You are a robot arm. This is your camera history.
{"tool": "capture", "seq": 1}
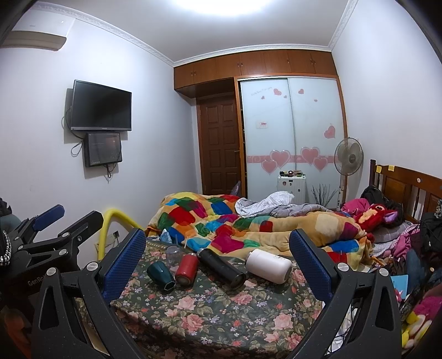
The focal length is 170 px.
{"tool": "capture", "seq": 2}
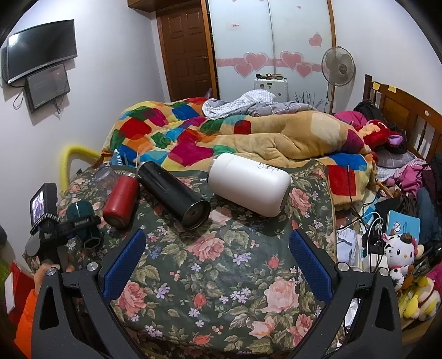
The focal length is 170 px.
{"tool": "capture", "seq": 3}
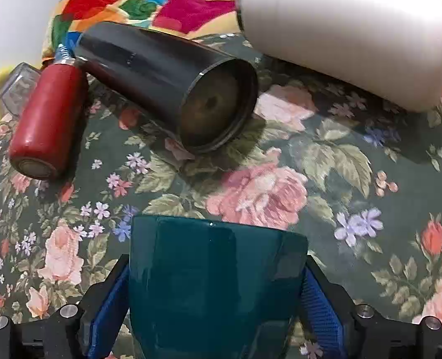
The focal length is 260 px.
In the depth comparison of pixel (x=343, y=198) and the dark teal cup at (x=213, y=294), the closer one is the dark teal cup at (x=213, y=294).
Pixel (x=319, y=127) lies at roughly 6.2 inches from the camera.
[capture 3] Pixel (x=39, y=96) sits 7.4 inches from the camera.
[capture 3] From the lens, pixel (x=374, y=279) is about 4.4 inches away.
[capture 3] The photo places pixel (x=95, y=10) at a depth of 19.9 inches.
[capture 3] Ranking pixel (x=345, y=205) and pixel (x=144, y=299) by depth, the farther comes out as pixel (x=345, y=205).
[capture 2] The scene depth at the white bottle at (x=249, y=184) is 10.6 inches.
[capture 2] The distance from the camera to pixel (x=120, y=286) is 2.9 inches.
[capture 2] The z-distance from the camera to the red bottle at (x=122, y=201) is 12.1 inches.
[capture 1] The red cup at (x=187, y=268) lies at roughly 19.6 inches from the camera.
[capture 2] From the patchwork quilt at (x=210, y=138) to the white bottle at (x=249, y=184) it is 19.7 inches.
